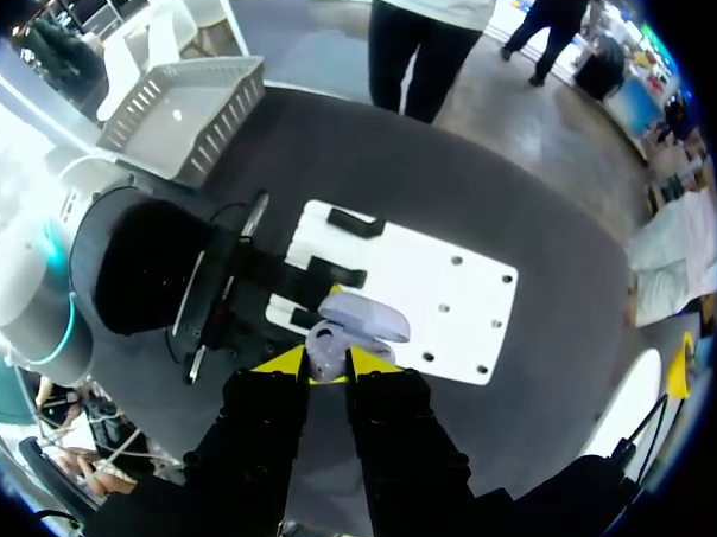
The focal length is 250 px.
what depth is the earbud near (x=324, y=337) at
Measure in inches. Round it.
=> 5 in
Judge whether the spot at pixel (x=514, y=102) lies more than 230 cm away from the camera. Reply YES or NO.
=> NO
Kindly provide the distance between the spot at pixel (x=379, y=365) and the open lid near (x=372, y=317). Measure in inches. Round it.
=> 1 in
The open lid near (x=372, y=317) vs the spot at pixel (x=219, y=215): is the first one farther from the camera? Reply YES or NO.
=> NO
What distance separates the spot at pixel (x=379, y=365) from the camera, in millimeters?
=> 93 mm
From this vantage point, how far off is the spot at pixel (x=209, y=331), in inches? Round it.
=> 5 in
